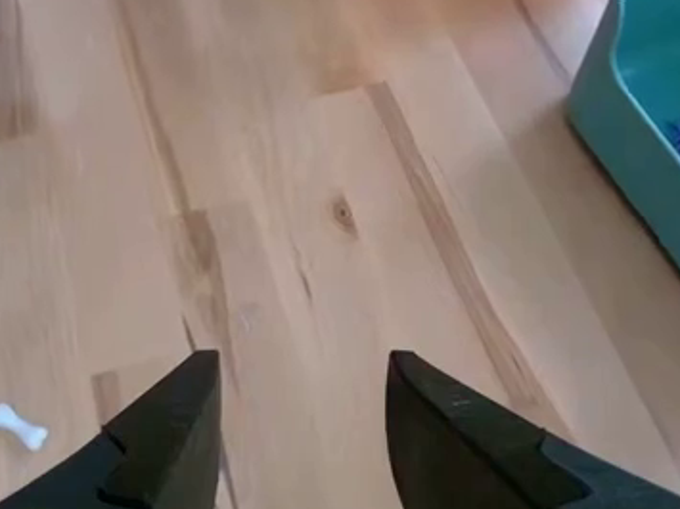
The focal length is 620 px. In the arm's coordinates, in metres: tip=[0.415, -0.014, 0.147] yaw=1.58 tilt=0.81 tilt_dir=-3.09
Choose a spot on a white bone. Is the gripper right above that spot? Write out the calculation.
White bone: pixel (2, 418)
Going straight down, the gripper lands at: (299, 492)
Error right in the picture ≈ -0.120 m
Error up in the picture ≈ 0.028 m
Picture right, in the arm's axes = (cos(yaw), sin(yaw)) = (cos(1.58), sin(1.58)) = (-0.009, 1.000)
Picture up, in the arm's axes = (-sin(yaw), cos(yaw)) = (-1.000, -0.009)
Move = error right · picture right + error up · picture up = -0.120 · (-0.009, 1.000) + 0.028 · (-1.000, -0.009) = (-0.027, -0.120) m
Goal = tip + move = (0.415, -0.014) + (-0.027, -0.120) = (0.388, -0.134) m
Length of the move = √((-0.027)² + (-0.120)²) = 0.123 m
Lined up (within 0.02 m)? 0.123 ≥ 0.02, so no
